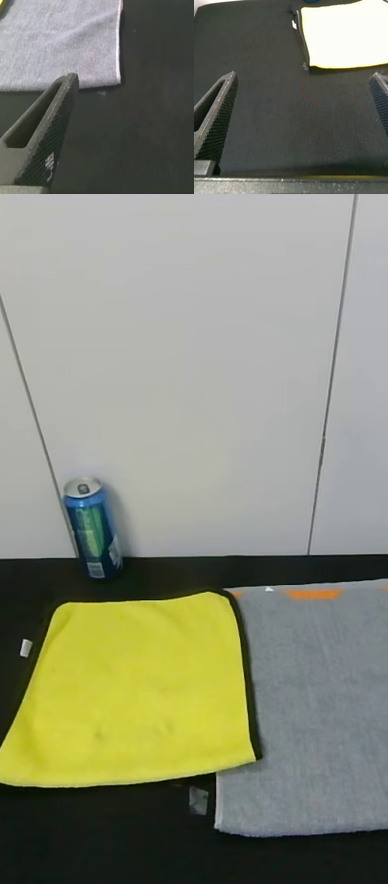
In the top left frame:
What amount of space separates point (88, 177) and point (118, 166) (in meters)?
0.041

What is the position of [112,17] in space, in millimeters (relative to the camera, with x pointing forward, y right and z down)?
(513, 37, -183)

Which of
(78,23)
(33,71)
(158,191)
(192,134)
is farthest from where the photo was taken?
(78,23)

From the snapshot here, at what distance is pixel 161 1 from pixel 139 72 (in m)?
0.278

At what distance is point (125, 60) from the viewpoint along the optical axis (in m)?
0.439

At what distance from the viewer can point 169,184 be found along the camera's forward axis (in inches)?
11.11

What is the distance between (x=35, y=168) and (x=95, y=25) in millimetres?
455

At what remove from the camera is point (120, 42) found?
0.476 metres

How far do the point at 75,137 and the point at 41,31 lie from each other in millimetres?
276

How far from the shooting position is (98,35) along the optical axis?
0.482 metres

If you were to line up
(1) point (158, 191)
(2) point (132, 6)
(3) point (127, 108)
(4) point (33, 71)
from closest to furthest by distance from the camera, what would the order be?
1. (1) point (158, 191)
2. (3) point (127, 108)
3. (4) point (33, 71)
4. (2) point (132, 6)

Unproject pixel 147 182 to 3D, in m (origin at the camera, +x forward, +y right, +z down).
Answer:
(0.289, 0.067, 0.112)

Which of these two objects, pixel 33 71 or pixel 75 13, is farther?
pixel 75 13

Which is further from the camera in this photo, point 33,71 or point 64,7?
point 64,7

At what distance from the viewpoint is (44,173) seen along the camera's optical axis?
0.090 m

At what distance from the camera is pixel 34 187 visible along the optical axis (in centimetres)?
6.9

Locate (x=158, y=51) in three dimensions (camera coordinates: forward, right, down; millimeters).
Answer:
(444, 126, -93)

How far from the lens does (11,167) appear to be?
0.077 metres

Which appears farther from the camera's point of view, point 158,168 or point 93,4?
point 93,4

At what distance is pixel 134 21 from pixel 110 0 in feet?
0.320

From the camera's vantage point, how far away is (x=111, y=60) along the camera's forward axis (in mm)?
432

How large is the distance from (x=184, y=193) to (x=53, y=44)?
367 mm

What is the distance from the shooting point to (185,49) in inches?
17.39
